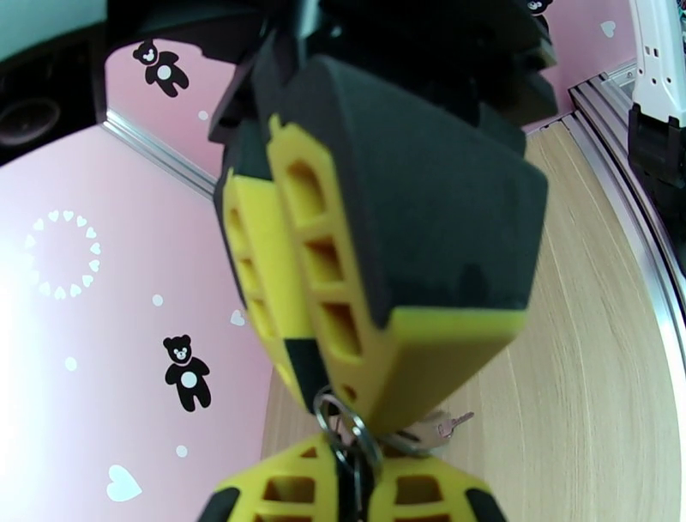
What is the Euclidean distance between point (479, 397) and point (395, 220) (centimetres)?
41.7 centimetres
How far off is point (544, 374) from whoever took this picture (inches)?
13.8 inches
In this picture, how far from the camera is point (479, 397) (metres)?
0.400 metres
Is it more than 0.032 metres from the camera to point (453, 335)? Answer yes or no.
Yes
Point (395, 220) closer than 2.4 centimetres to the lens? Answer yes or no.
No
